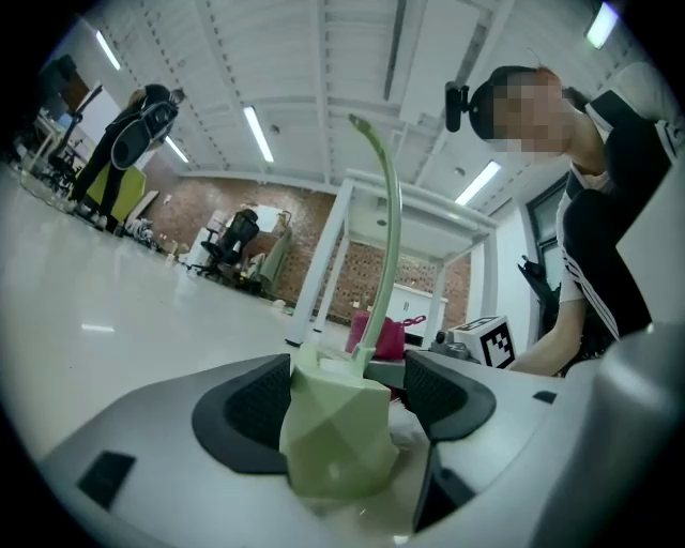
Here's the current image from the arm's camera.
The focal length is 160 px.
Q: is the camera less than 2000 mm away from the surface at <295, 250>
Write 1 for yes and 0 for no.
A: 0
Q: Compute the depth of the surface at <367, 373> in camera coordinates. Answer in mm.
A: Roughly 169 mm
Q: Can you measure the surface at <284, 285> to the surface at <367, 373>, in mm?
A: Roughly 2816 mm
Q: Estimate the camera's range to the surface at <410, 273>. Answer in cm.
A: Roughly 293 cm
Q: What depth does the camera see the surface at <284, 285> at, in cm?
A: Roughly 273 cm
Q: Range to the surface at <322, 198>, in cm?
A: Roughly 325 cm
